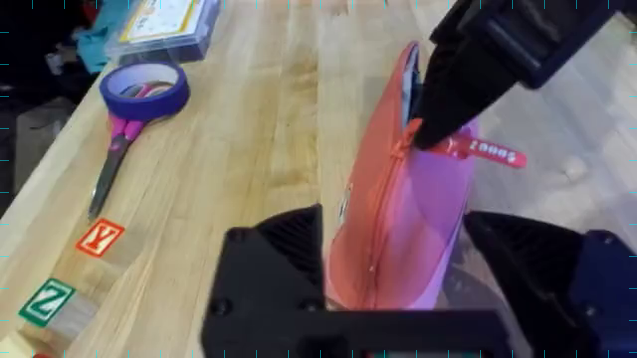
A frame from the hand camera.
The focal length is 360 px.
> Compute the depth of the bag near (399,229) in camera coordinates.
approx. 21.1 cm
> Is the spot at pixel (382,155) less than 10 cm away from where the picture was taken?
no
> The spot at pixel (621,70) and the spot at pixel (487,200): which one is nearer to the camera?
the spot at pixel (487,200)
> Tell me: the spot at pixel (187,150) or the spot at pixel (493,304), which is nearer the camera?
the spot at pixel (493,304)
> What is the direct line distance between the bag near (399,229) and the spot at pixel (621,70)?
approx. 35.7 cm
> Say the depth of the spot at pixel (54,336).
approx. 25.9 cm
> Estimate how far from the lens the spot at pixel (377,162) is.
approx. 22.0 cm
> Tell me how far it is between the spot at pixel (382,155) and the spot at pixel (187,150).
approx. 24.8 cm
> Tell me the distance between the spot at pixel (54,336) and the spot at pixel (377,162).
approx. 25.8 cm
